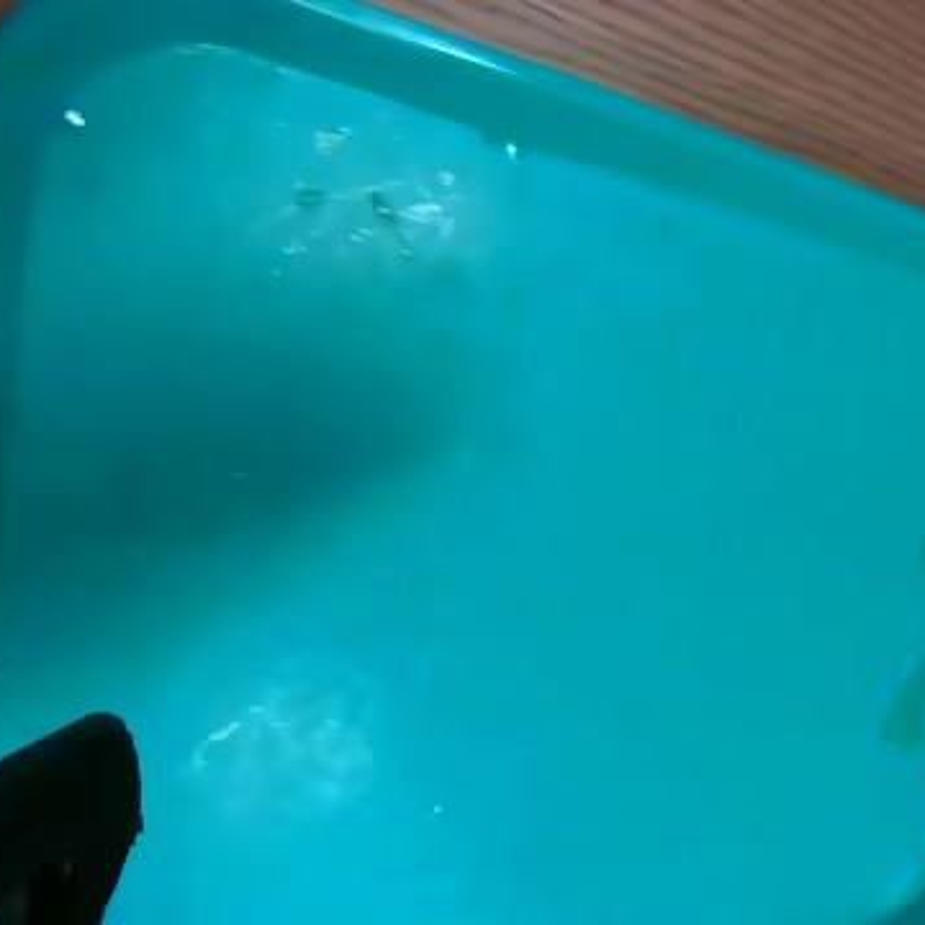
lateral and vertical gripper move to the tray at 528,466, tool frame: Left: 3 millimeters, down: 34 millimeters.
